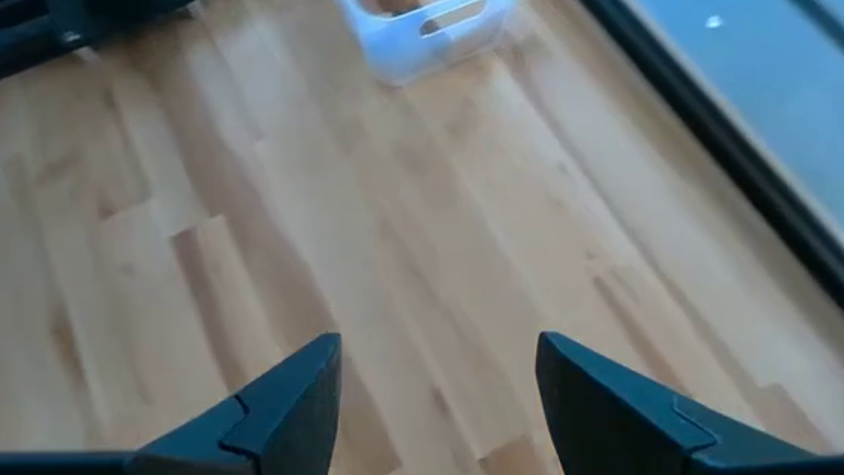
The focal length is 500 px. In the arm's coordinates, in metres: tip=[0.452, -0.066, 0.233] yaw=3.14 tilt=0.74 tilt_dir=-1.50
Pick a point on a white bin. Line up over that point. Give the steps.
White bin: at (413, 41)
Spot straight below the gripper: (435, 427)
Error right in the picture ≈ -0.010 m
Error up in the picture ≈ 0.278 m
Picture right, in the arm's axes = (cos(yaw), sin(yaw)) = (cos(3.14), sin(3.14)) = (-1.000, 0.002)
Picture up, in the arm's axes = (-sin(yaw), cos(yaw)) = (-0.002, -1.000)
Move = error right * picture right + error up * picture up = -0.010 * (-1.000, 0.002) + 0.278 * (-0.002, -1.000) = (0.009, -0.278) m
Goal = tip + move = (0.452, -0.066) + (0.009, -0.278) = (0.461, -0.344) m
Length of the move = sqrt(0.009^2 + (-0.278)^2) = 0.278 m
Lined up to begin with (within 0.02 m)? 0.278 >= 0.02, so no
